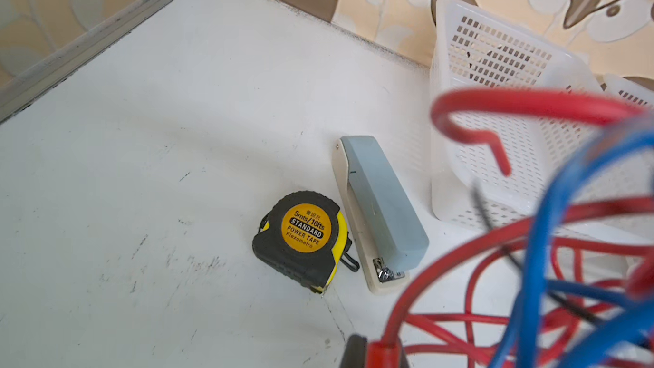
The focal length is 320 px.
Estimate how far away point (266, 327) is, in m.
0.24
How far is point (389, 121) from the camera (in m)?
0.43
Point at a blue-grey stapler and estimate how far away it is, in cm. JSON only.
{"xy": [389, 235], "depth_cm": 25.6}
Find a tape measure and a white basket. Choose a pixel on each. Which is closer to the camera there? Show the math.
Tape measure: at (301, 243), depth ≈ 25.6 cm
White basket: at (491, 53), depth ≈ 51.6 cm
Depths: 25.6 < 51.6
Closer to the camera: tape measure
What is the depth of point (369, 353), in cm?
7.7
